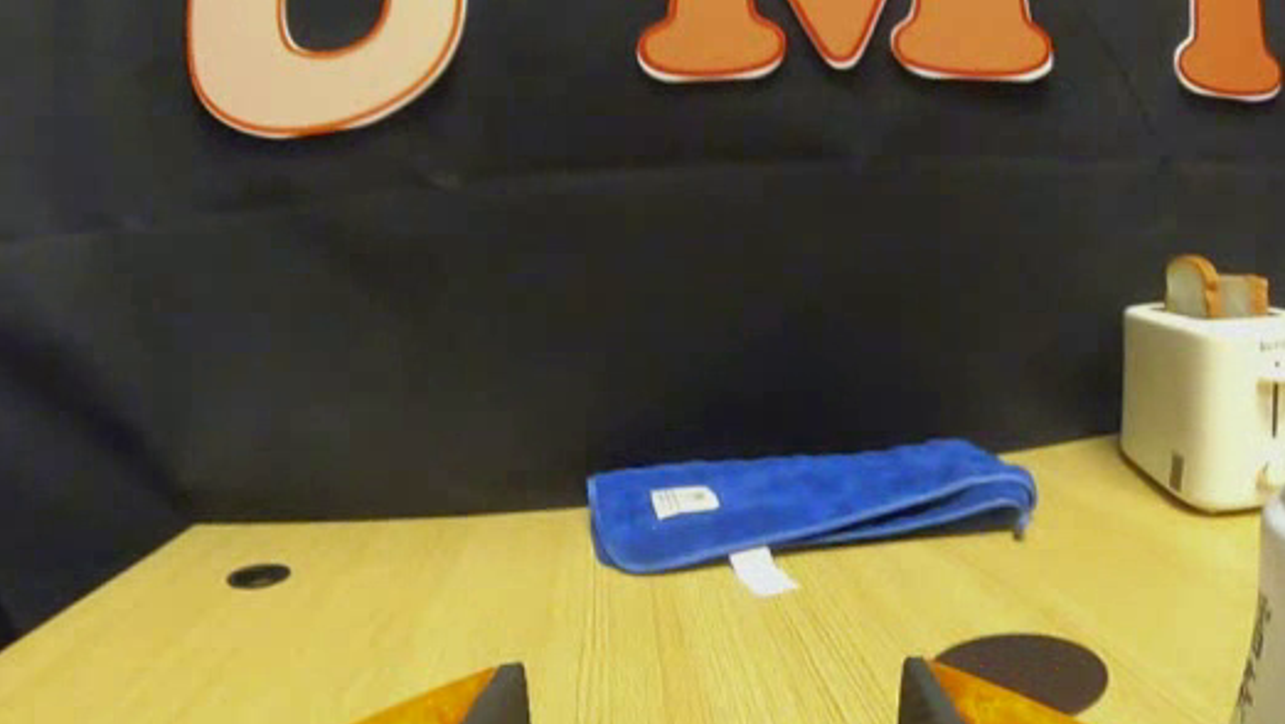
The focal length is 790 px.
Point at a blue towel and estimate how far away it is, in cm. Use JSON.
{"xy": [688, 513], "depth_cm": 59.9}
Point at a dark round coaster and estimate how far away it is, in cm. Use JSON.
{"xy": [1037, 668], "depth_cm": 36.9}
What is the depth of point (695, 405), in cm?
67.5
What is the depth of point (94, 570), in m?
0.584
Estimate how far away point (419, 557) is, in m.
0.596
